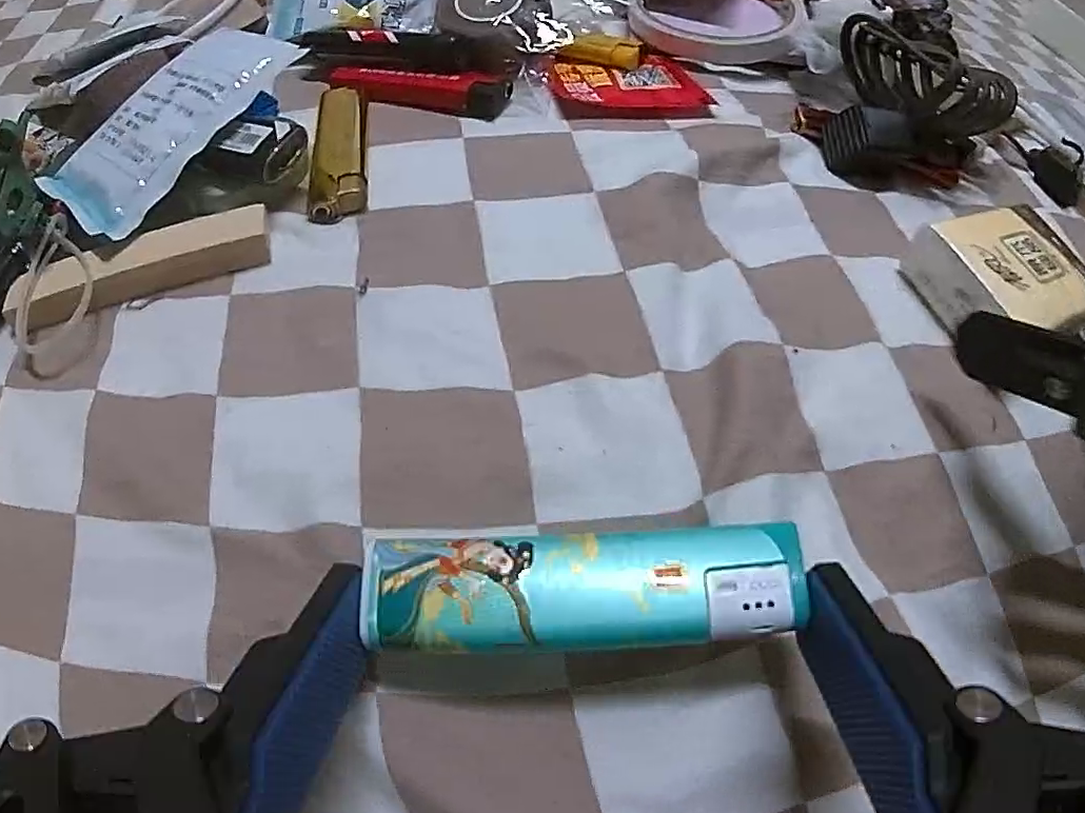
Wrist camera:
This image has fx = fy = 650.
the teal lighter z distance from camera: 11 cm
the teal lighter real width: 2 cm
